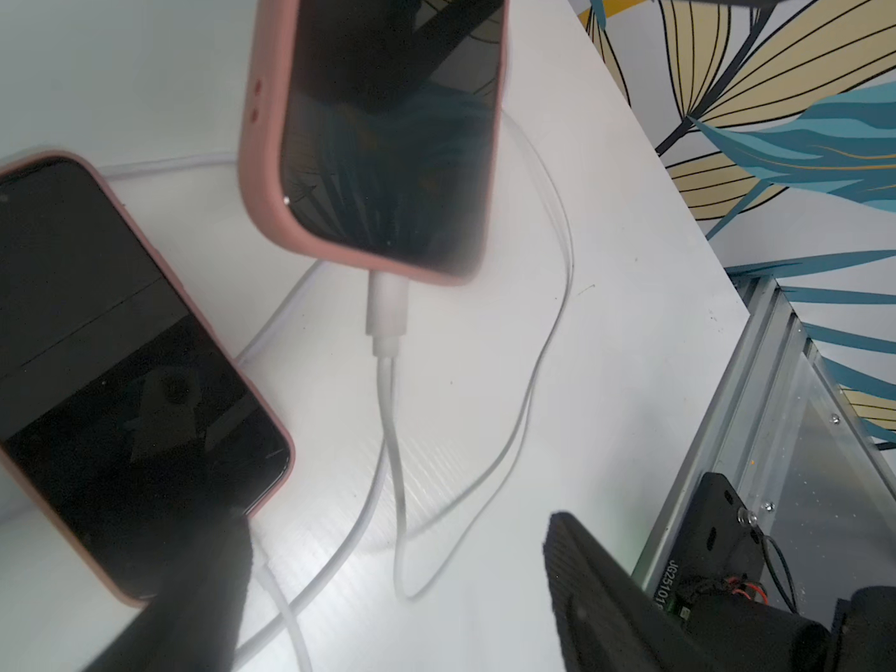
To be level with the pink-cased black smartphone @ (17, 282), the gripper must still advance 7.0 cm.
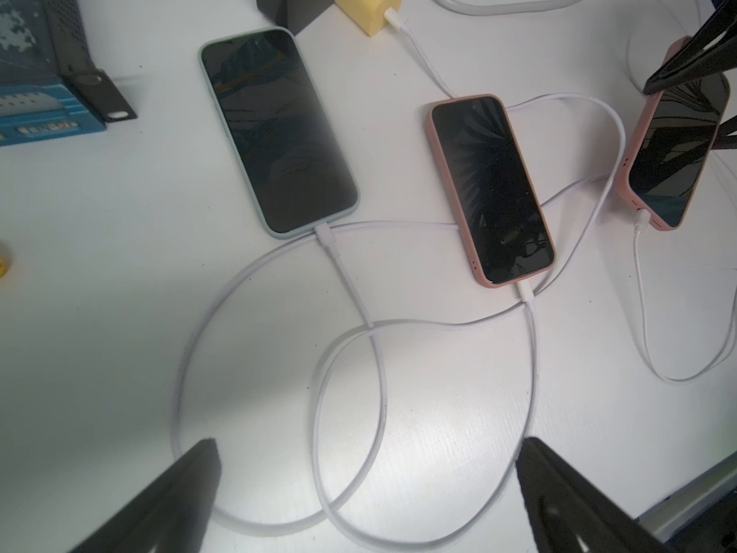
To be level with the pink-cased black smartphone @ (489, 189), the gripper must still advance 19.3 cm.
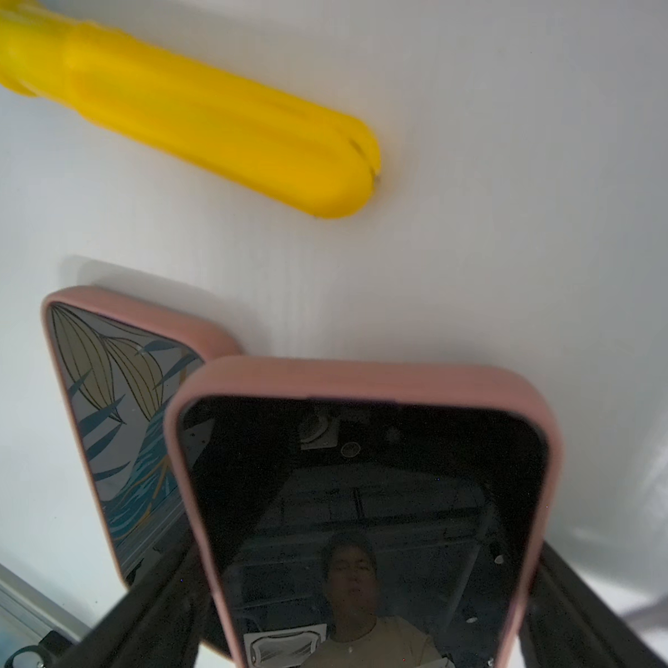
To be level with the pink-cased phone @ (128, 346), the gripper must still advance 3.2 cm.
